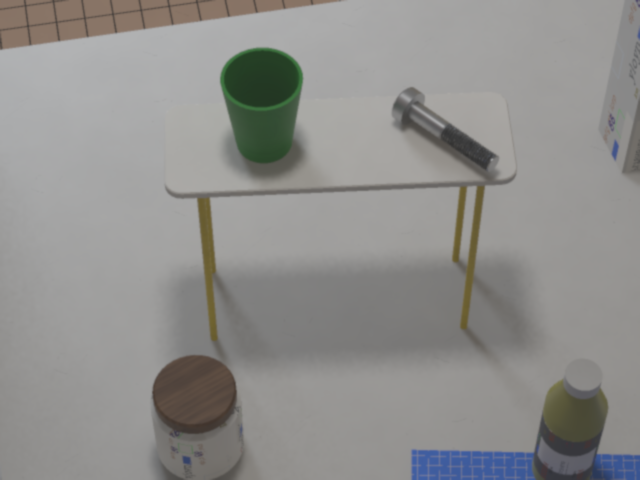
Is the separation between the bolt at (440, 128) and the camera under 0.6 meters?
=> No
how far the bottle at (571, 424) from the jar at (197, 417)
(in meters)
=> Somewhere around 0.31 meters.
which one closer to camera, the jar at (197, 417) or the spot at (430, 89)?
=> Going with the jar at (197, 417).
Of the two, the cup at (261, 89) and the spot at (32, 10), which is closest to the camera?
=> It looks like the cup at (261, 89) is nearer.
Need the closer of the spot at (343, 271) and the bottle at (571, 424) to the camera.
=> That's the bottle at (571, 424).
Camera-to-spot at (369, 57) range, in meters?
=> I'd say 1.79 meters.
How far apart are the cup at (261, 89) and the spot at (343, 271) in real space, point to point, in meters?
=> That's roughly 0.28 meters.
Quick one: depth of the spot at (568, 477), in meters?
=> The camera is 1.47 meters from the spot at (568, 477).
